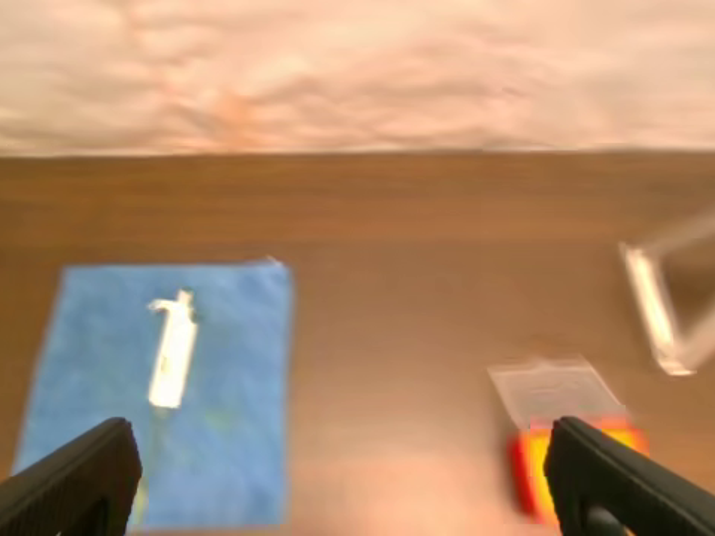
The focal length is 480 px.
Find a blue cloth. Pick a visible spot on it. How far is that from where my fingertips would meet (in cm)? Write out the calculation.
Where the fingertips would meet: at (330, 448), depth ≈ 9.6 cm
Blue cloth: at (212, 447), depth ≈ 53.1 cm
Ahead = object depth - fingertip depth = 53.1 - 9.6 = 43.5 cm
Right of the fingertips ≈ -12.9 cm
Down from the fingertips ≈ 16.0 cm
Straight-line distance = √(ahead² + right² + down²) = √(43.5² + (-12.9)² + 16.0²) = 48.1 cm
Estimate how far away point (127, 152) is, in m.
0.70
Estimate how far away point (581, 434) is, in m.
0.08
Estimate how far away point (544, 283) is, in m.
0.64
